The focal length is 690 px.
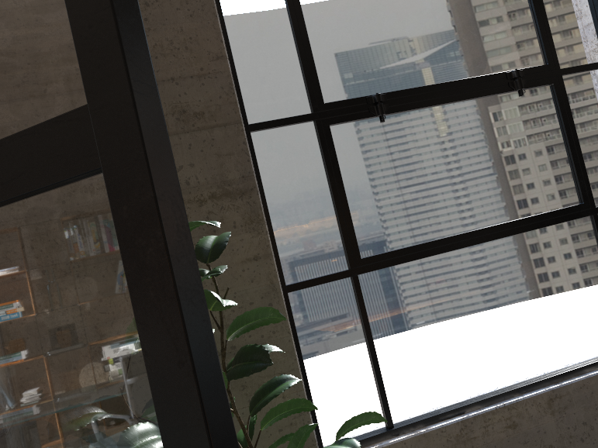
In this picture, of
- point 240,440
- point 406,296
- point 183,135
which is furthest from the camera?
point 406,296

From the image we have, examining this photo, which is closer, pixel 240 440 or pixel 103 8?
pixel 103 8

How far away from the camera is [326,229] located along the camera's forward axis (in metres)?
2.66

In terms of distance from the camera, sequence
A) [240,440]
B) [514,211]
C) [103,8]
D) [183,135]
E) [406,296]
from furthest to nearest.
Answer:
1. [514,211]
2. [406,296]
3. [183,135]
4. [240,440]
5. [103,8]

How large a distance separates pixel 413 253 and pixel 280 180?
2.00 ft

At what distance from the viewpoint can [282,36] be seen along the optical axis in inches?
105

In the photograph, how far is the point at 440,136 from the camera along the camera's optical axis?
9.35ft

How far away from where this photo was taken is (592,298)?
118 inches

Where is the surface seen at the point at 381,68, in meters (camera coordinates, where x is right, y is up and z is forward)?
(0.34, 0.63, 2.80)

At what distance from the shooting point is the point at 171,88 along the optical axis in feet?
8.05

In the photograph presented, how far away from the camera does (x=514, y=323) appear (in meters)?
2.87

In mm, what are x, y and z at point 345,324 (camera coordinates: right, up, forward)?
(178, -384, 2650)

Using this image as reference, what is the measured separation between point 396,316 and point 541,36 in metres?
1.40

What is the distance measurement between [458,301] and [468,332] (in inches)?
5.0

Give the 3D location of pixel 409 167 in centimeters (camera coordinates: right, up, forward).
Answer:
(45, 23, 279)

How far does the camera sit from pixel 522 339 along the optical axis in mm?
2877

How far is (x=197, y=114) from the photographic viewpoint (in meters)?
2.47

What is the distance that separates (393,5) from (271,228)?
1.08 metres

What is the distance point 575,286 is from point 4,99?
2.82 metres

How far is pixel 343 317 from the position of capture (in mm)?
2652

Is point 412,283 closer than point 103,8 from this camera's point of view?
No

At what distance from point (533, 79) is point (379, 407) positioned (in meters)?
1.54

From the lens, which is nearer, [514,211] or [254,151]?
[254,151]
